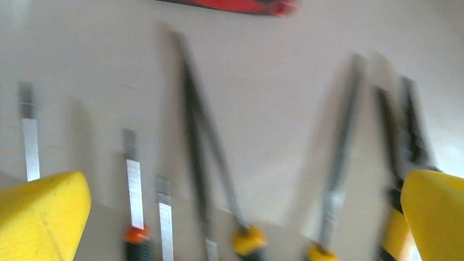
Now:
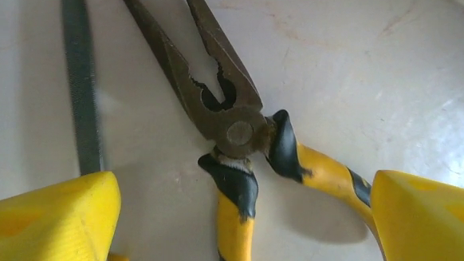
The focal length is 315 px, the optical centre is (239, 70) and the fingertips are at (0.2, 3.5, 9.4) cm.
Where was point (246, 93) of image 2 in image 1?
[423, 153]
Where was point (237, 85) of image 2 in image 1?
[420, 148]
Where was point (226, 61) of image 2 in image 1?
[419, 135]
